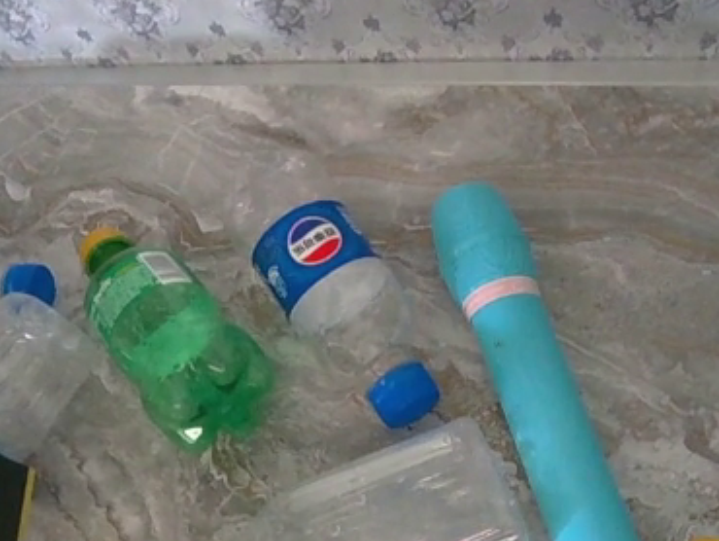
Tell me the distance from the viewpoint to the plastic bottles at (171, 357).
34 centimeters
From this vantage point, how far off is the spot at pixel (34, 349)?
41 centimeters
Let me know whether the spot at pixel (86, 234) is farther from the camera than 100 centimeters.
No
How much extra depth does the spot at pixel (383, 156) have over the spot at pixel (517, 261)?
10 centimeters
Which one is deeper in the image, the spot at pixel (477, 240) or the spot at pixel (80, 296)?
The spot at pixel (80, 296)
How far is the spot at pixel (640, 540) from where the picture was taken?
31 centimeters
